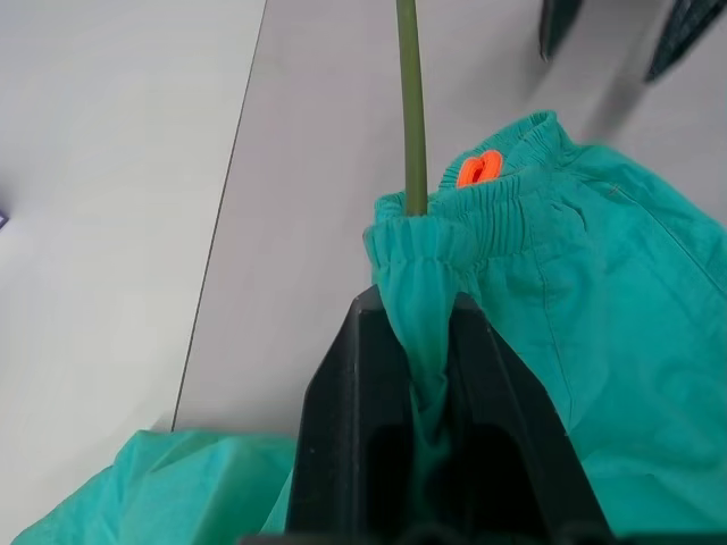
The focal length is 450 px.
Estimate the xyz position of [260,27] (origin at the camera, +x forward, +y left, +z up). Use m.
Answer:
(0.390, 0.090, 0.219)

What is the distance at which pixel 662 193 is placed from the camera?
0.213m

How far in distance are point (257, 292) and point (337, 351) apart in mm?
222

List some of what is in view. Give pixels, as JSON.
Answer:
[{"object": "wire", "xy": [409, 102]}]

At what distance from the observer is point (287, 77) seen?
354mm

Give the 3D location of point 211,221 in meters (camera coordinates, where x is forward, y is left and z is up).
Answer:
(0.312, 0.105, 0.038)

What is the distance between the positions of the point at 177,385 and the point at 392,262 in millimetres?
241

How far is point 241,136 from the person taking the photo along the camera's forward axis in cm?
33.9

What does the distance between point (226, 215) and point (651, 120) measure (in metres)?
0.273

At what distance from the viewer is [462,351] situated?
0.213 ft

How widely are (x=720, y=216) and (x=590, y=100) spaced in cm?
10.0

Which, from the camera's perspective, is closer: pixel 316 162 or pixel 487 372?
pixel 487 372

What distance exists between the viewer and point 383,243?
2.78 inches

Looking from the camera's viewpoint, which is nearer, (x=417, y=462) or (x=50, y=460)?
(x=417, y=462)

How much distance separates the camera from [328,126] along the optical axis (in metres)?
0.321

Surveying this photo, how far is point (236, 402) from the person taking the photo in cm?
25.6

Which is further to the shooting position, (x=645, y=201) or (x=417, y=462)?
(x=645, y=201)

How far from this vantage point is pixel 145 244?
0.319 m
